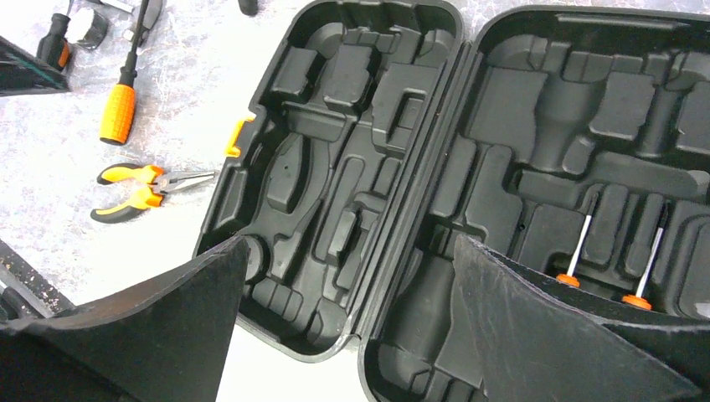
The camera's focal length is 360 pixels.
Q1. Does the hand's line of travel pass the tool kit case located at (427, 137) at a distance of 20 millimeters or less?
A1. No

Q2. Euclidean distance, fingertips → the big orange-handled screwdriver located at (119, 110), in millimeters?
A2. 355 millimeters

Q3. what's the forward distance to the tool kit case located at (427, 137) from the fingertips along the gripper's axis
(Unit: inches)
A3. 3.7 inches

